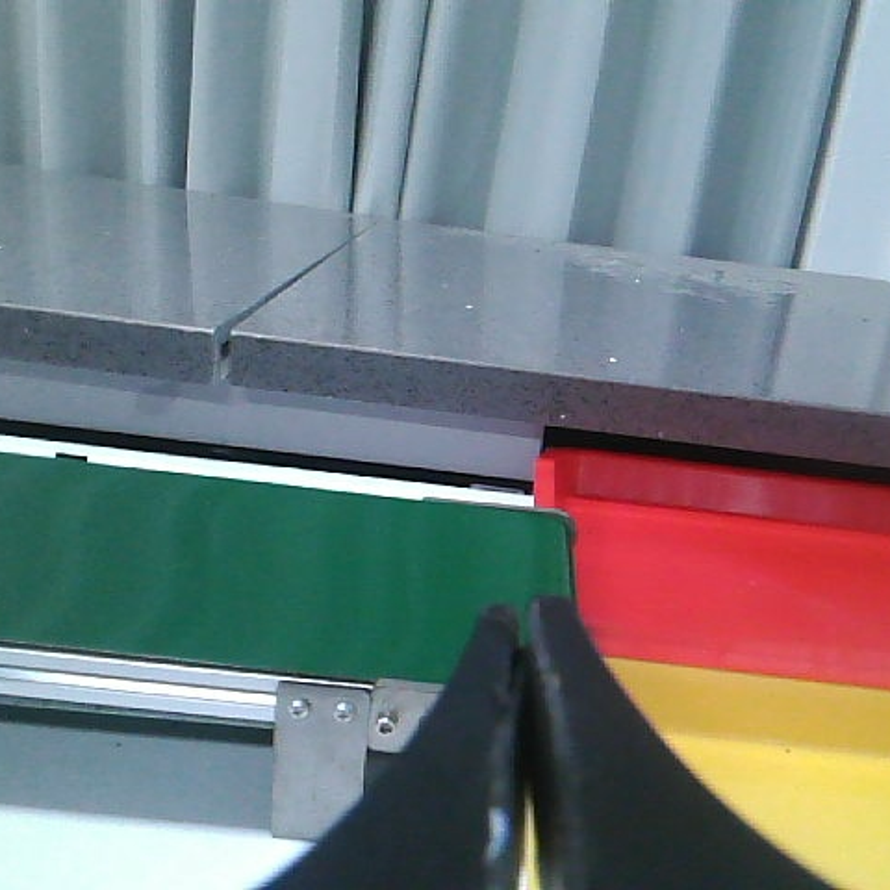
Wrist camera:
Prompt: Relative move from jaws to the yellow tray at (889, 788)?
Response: 15.7 cm to the right, 22.1 cm down, 22.5 cm forward

